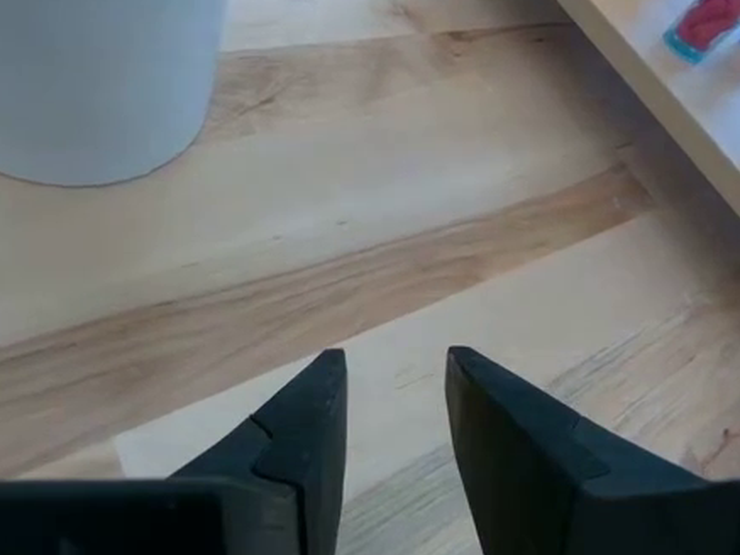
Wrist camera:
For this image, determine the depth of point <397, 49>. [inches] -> About 10.2 in from the camera.
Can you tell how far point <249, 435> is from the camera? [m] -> I'd say 0.069 m.
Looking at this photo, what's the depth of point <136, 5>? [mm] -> Somewhere near 123 mm.
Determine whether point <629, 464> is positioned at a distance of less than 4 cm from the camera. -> Nope.
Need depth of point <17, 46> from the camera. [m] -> Approximately 0.120 m.
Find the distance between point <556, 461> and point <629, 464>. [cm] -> Estimated: 0.8 cm.
